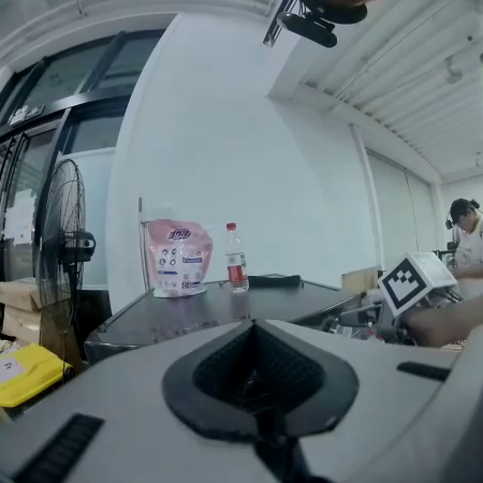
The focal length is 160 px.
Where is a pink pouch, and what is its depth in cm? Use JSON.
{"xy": [178, 260], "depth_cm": 48.6}
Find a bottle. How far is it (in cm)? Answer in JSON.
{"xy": [235, 258], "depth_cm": 49.9}
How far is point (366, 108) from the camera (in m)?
1.458
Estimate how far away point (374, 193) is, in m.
1.518
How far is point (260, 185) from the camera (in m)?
1.108
